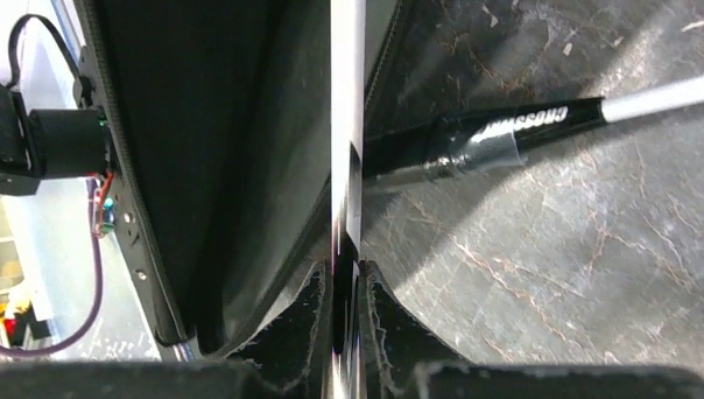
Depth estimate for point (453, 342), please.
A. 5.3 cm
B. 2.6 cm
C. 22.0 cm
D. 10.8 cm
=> C
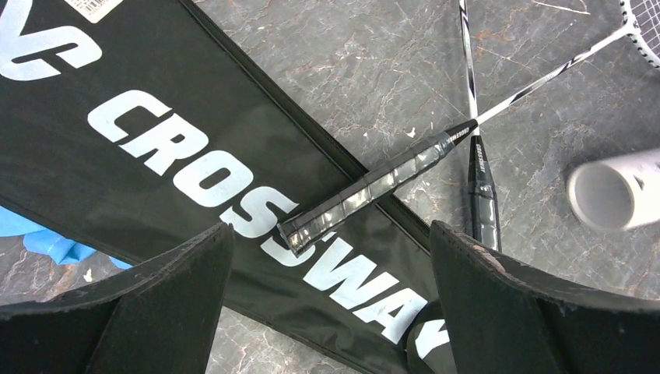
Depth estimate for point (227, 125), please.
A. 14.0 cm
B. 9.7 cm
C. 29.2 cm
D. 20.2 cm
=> C
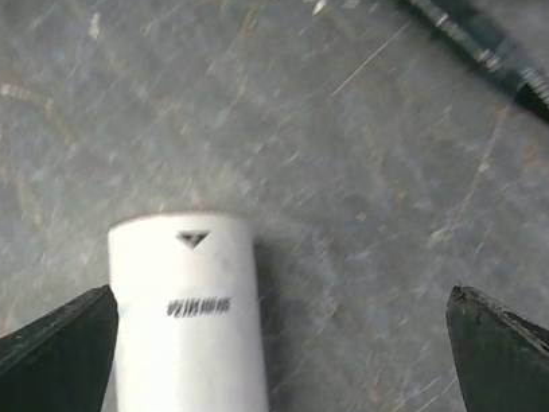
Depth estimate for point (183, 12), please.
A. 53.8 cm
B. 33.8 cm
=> B
